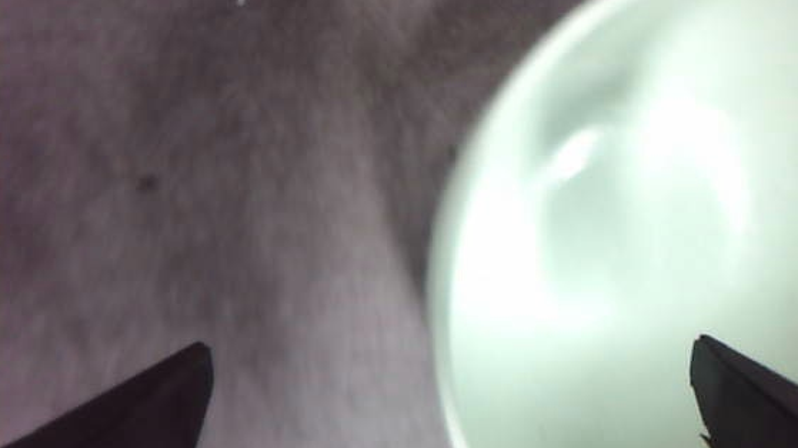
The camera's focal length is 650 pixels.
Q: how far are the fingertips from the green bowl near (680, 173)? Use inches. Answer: 3.9
